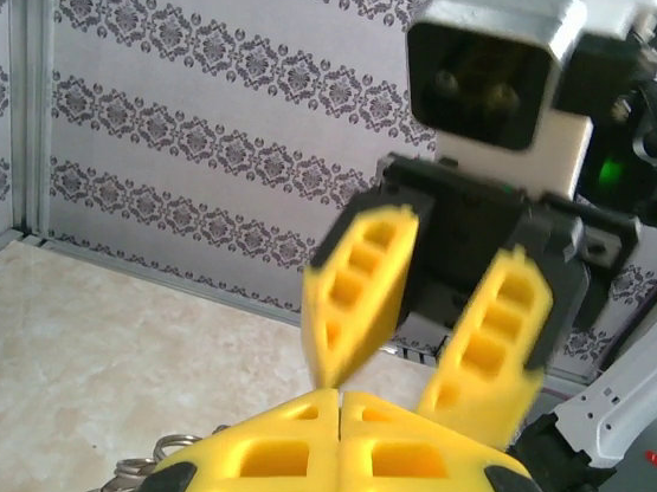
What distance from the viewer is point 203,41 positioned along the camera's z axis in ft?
2.050

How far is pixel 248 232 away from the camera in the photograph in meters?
0.760

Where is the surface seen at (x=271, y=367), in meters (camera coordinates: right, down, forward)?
(-0.078, 0.166, 0.640)

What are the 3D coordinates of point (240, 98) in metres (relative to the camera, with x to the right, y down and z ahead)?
(-0.123, -0.208, 0.658)

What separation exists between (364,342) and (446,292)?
0.193ft

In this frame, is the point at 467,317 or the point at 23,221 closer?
the point at 467,317

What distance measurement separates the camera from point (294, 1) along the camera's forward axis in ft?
1.943

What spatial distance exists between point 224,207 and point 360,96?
274 mm

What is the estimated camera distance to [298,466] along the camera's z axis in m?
0.072

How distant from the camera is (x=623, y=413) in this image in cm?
44.1

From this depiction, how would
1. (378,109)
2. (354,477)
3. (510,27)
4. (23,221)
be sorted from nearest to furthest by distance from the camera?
(354,477)
(510,27)
(378,109)
(23,221)

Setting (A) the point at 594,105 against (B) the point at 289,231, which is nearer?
(A) the point at 594,105

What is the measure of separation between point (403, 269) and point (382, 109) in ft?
1.751

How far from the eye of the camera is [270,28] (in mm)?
610

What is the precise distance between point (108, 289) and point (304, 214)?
0.307 meters

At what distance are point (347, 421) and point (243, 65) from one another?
634 mm

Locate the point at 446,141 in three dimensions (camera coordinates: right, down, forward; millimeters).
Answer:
(45, -40, 178)

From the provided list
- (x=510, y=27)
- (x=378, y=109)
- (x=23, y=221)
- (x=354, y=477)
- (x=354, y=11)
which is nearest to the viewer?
(x=354, y=477)

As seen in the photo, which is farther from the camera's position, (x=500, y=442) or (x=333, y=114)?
(x=333, y=114)

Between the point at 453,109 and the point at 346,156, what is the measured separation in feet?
1.794

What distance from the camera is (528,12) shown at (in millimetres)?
119

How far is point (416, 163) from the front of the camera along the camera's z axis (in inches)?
6.95

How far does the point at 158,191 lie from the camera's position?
2.421 feet
